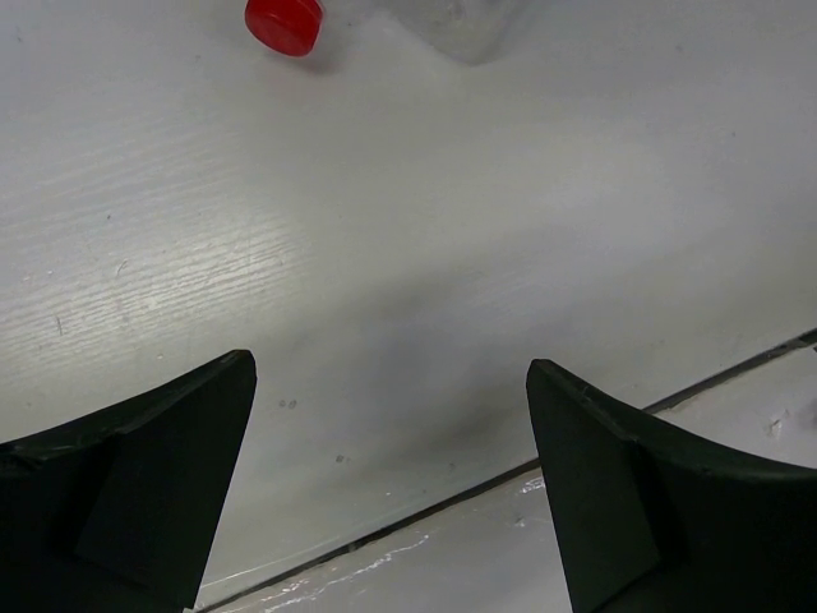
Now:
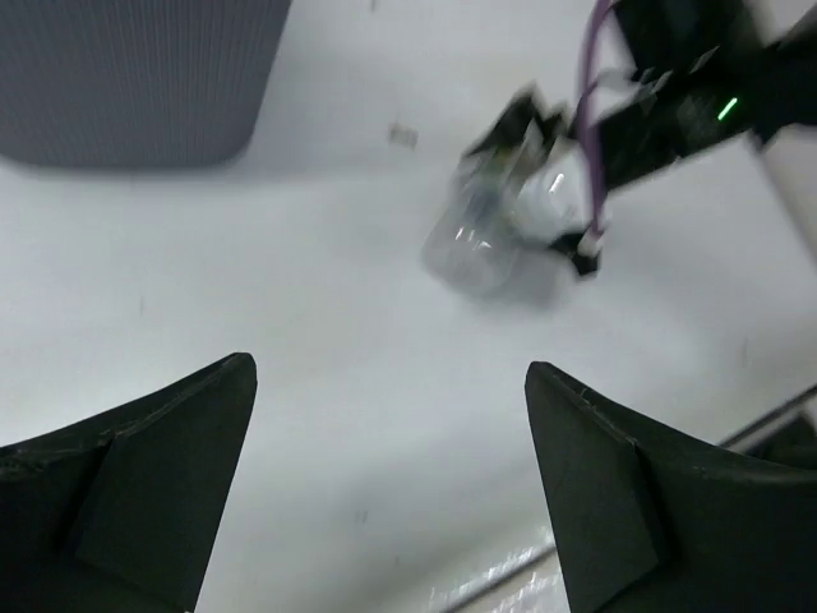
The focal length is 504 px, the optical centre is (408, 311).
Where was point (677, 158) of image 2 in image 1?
moved
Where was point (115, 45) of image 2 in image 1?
out of view
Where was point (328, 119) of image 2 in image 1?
out of view
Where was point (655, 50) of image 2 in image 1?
moved
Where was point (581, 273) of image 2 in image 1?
moved
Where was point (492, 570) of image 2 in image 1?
[472, 477]
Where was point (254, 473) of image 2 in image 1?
[129, 357]
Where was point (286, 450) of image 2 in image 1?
[172, 327]
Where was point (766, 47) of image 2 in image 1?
moved
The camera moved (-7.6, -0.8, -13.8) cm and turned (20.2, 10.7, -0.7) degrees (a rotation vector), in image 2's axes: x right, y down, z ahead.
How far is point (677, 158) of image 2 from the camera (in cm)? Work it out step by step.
Match in image 1: it moved, so can't triangulate
Estimated depth: about 33.0 cm
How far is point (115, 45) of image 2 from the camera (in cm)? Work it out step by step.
Match in image 1: out of view, so can't triangulate
Estimated depth: about 25.3 cm
